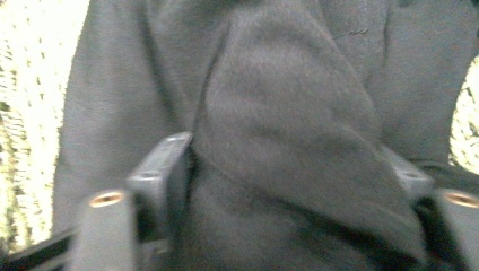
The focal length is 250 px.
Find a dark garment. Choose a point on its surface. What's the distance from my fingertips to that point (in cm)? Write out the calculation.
Where the fingertips would meet: at (260, 151), depth ≈ 11.4 cm
Dark garment: at (286, 77), depth ≈ 8.9 cm
Forward = object depth - fingertip depth = 8.9 - 11.4 = -2.5 cm
Right of the fingertips ≈ 0.7 cm
Down from the fingertips ≈ -2.8 cm
Distance = √(forward² + right² + down²) = √((-2.5)² + 0.7² + (-2.8)²) = 3.8 cm
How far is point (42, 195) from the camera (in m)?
0.129
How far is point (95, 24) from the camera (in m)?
0.134
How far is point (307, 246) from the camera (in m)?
0.076
